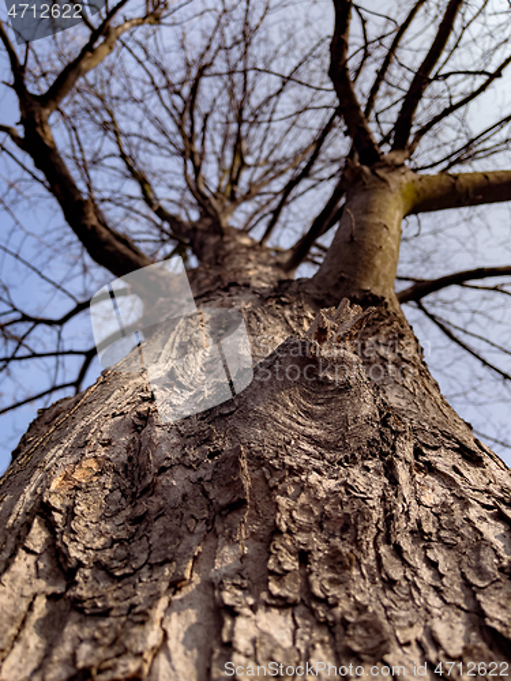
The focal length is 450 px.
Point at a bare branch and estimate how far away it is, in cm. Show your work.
Pixel: (316, 228)
Endpoints: (288, 271), (344, 180)
Size in the image = √((344 − 288)² + (271 − 180)²) = 107 px
Actual size ≈ 38.0 cm
Distance from the camera = focal length × actual size ÷ size in the image = 450 × 38.0 ÷ 107 = 159.8 cm
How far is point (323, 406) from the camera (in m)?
0.728
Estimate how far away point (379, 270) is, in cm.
112.9
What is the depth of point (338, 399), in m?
0.735
